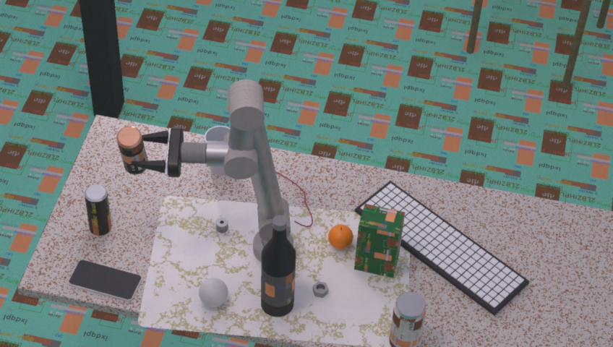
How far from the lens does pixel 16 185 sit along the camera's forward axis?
4.42 metres

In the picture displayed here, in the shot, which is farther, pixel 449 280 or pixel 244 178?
pixel 449 280

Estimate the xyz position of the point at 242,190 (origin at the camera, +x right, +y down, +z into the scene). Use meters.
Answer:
(-0.157, 0.042, 3.228)

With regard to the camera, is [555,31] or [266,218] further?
[555,31]

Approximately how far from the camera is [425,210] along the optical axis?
3.18 m

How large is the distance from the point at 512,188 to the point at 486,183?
3.53 inches

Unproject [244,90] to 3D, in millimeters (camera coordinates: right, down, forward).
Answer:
(-127, -171, 2706)

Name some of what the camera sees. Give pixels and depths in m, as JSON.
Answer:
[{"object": "bottle", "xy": [277, 271], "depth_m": 2.852}, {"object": "jar", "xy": [408, 320], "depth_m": 2.828}]

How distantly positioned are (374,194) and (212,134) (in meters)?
0.42

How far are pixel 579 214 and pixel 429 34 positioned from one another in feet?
6.18

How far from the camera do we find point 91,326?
4055 millimetres

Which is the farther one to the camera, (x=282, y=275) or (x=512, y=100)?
(x=512, y=100)

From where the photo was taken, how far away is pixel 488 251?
310.9 cm

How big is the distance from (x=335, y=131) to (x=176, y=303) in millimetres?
1743

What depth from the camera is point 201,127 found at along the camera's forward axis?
4622 mm

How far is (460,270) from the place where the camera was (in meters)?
3.07

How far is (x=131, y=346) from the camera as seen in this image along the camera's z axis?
4.01 metres

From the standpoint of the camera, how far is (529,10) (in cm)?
508.8
